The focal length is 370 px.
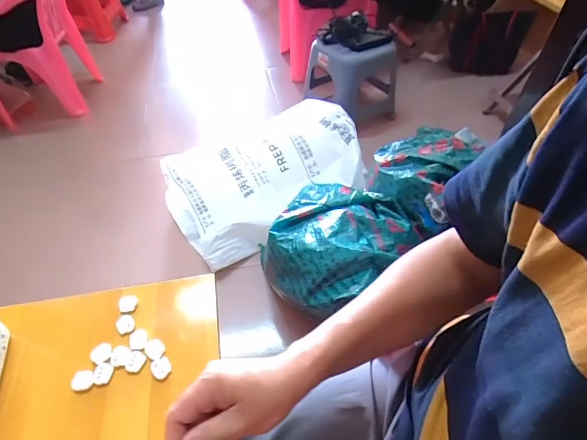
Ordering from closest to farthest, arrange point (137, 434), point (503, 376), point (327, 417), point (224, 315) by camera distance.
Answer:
point (503, 376) < point (137, 434) < point (327, 417) < point (224, 315)

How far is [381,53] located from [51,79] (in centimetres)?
136.2

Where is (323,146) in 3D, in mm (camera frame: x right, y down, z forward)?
(94, -239, 1202)

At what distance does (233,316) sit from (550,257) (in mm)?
884

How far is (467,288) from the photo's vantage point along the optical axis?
0.376m

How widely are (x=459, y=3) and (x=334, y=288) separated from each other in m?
1.736

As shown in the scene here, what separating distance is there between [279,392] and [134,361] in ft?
0.601

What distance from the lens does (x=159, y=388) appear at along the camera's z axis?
1.267ft

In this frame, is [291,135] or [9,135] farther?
[9,135]

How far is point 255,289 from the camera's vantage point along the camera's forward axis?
108.7cm

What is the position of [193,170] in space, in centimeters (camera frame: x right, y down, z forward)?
(-32.3, -15.9, 116.2)

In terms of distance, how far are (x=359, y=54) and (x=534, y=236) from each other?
3.762 ft

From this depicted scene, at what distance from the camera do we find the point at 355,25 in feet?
4.809

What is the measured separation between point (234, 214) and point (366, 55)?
717 mm

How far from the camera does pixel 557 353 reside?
0.239 m

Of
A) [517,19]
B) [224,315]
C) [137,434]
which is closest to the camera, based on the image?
[137,434]

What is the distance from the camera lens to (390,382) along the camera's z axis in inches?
17.75

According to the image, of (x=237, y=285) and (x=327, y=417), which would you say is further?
(x=237, y=285)

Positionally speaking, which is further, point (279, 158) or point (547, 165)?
point (279, 158)

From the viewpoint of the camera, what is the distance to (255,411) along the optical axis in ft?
1.034

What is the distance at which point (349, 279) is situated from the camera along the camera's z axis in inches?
29.83

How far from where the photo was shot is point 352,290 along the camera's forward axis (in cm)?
74.0

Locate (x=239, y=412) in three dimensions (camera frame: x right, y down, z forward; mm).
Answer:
(-47, 166, 315)
